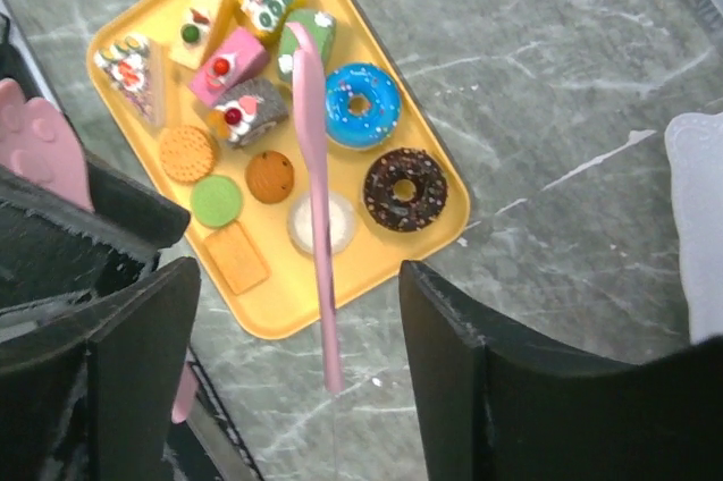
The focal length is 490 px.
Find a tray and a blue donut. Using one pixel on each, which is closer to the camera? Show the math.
Tray: pixel (277, 307), depth ≈ 43.0 cm
Blue donut: pixel (360, 129), depth ≈ 38.3 cm
Depths: 38.3 < 43.0
Closer to the camera: blue donut
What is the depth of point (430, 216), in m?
0.38
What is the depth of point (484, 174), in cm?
40.9
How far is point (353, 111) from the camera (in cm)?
39.8
